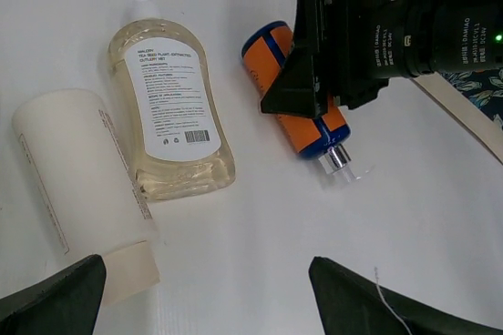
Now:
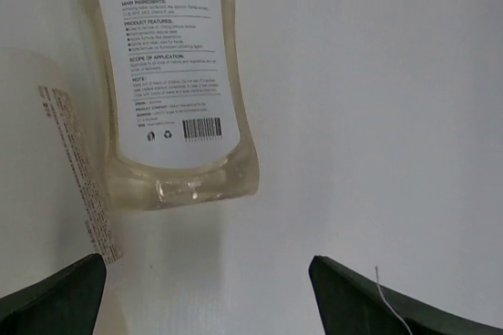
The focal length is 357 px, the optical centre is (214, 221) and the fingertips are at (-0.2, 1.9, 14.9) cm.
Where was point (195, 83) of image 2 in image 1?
[190, 109]
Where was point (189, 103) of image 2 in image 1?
[187, 121]
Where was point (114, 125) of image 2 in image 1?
[140, 136]
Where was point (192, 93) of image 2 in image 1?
[189, 115]
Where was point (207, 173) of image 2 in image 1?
[203, 164]
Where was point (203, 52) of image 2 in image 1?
[193, 92]
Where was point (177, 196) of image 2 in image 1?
[184, 181]
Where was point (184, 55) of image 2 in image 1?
[181, 94]
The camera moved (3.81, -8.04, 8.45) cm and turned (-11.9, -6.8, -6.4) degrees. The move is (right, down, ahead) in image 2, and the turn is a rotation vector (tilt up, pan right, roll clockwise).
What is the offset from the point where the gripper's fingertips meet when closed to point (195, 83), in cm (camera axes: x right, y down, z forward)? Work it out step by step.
Match in image 1: (190, 109)
Lens distortion: small
Without the rotation = (190, 109) rotated by (11.9, 6.8, 6.4) degrees = (251, 21)
Shift in y = 21 - 83 = -62 px
Pixels from centre = 21 - 221 = -200 px
Depth = (focal length * move down - pixels from centre * move ahead) / shift = (357 * (-8.04) - (-200) * 8.45) / (-62) = (-2870.28 - (-1690)) / (-62) = -1180.28 / (-62) = 19.0 cm
Right of the camera = (x - centre x) * depth / focal length = (195 - 214) * 19.0 / 357 = -1.0 cm
Down from the camera = (y - centre y) * depth / focal length = (83 - 221) * 19.0 / 357 = -7.3 cm
From the fingertips = (right, down, depth) - fingertips = (-1.0, -7.3, 19.0) - (-0.2, 1.9, 14.9) = (-0.8, -9.2, 4.1) cm
Between the fingers? no
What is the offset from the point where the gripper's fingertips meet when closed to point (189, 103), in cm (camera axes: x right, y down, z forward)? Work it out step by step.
Match in image 1: (187, 121)
Lens distortion: small
Without the rotation = (187, 121) rotated by (11.9, 6.8, 6.4) degrees = (246, 35)
Shift in y = 35 - 103 = -68 px
Pixels from centre = 35 - 221 = -186 px
Depth = (focal length * move down - pixels from centre * move ahead) / shift = (357 * (-8.04) - (-186) * 8.45) / (-68) = (-2870.28 - (-1571.7)) / (-68) = -1298.58 / (-68) = 19.1 cm
Right of the camera = (x - centre x) * depth / focal length = (189 - 214) * 19.1 / 357 = -1.3 cm
Down from the camera = (y - centre y) * depth / focal length = (103 - 221) * 19.1 / 357 = -6.3 cm
From the fingertips = (right, down, depth) - fingertips = (-1.3, -6.3, 19.1) - (-0.2, 1.9, 14.9) = (-1.1, -8.2, 4.2) cm
Between the fingers? no
